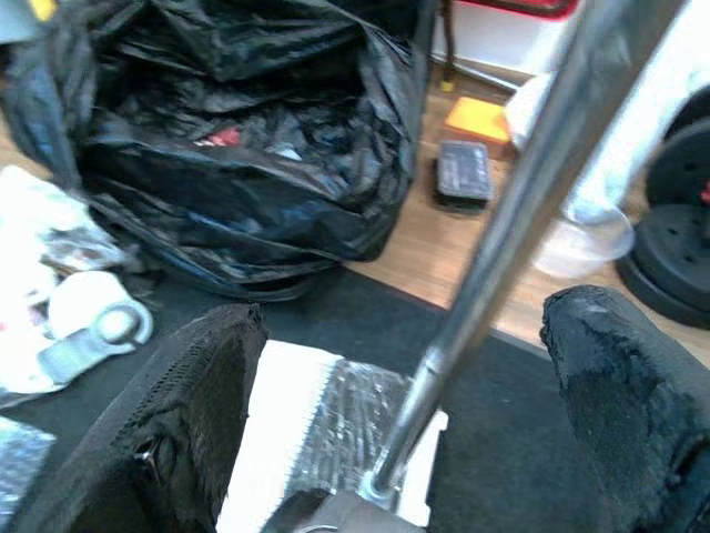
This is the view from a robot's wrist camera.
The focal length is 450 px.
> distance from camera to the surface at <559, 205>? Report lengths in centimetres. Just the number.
10.9
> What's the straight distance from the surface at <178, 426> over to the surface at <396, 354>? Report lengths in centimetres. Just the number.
51.2
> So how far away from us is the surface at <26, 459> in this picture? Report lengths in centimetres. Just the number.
44.5
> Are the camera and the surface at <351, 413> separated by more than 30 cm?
Yes.
